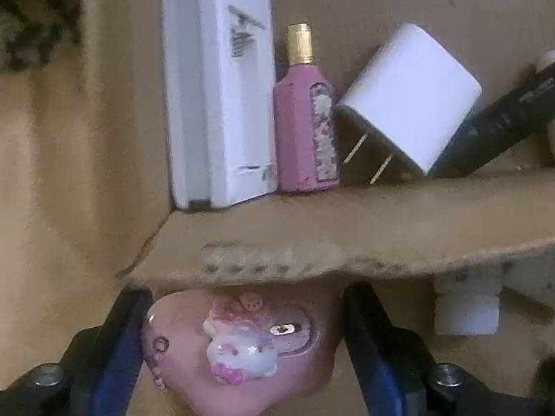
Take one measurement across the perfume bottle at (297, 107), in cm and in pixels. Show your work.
Actual span ≈ 2.1 cm
Edges: (274, 109), (332, 106)
Span in the image = √((332 − 274)² + (109 − 106)²) = 58 px
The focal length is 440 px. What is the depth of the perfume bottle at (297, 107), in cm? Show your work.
Depth = focal length × actual span ÷ span in the image = 440 × 2.1 ÷ 58 = 15.9 cm
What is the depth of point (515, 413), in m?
0.062
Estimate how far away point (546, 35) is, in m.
0.170
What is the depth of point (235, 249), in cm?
8.1
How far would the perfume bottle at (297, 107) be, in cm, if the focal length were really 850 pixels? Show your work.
Depth = focal length × actual span ÷ span in the image = 850 × 2.1 ÷ 58 = 30.8 cm
